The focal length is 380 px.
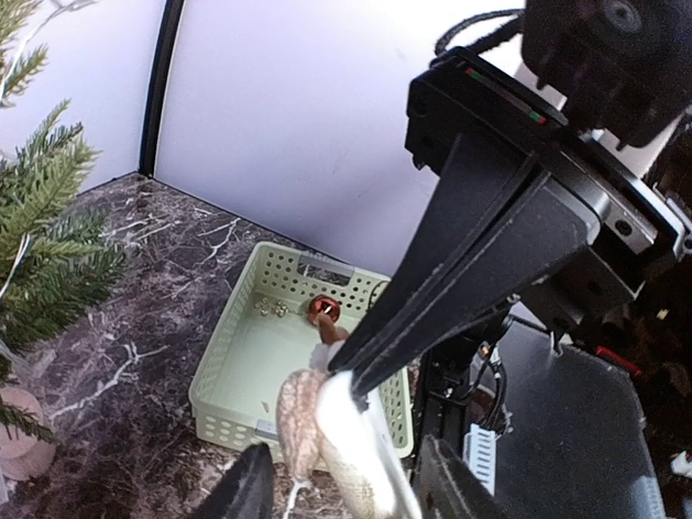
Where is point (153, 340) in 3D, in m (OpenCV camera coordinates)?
(-0.237, 0.100, 0.418)

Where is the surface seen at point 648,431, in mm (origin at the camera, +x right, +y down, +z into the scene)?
(604, 341, 528)

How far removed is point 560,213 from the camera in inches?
3.41

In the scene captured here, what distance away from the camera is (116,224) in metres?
0.577

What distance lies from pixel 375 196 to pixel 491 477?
1.739 feet

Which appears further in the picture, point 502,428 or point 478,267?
point 502,428

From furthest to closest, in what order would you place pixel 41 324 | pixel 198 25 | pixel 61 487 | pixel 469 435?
pixel 198 25 > pixel 469 435 > pixel 61 487 > pixel 41 324

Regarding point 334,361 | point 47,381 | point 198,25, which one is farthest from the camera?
point 198,25

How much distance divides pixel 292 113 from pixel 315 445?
710mm

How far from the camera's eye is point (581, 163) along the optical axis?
0.096 meters

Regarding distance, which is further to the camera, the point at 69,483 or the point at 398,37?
the point at 398,37

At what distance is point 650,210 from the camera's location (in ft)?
0.291

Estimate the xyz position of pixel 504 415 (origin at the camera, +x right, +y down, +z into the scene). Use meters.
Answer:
(0.234, 0.228, 0.490)

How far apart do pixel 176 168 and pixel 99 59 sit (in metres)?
0.335

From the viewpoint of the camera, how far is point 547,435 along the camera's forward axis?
1.556ft

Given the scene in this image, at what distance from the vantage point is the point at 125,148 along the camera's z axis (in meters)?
0.741

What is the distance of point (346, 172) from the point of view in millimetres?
720

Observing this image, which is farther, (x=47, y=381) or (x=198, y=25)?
(x=198, y=25)

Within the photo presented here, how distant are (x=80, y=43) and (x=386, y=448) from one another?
758 mm

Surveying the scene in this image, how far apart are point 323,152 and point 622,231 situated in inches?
26.11

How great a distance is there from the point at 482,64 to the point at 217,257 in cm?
56.2

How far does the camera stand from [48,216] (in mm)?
136

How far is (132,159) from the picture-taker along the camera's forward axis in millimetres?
777
